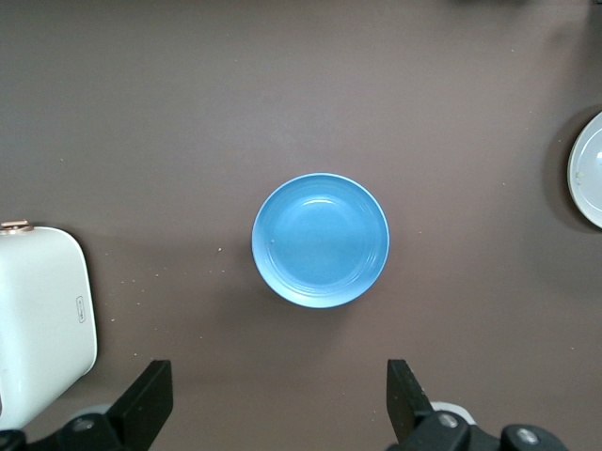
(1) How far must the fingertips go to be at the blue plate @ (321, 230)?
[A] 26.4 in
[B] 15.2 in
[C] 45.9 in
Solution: B
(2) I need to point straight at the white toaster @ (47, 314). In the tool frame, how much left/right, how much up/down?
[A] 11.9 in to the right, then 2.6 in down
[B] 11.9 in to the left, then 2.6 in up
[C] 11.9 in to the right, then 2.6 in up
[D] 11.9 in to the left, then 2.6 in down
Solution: D
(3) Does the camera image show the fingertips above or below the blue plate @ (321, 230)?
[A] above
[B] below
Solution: B
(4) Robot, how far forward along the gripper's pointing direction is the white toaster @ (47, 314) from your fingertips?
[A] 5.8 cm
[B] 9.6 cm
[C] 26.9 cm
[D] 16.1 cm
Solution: C
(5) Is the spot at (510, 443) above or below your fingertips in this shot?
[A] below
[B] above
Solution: A
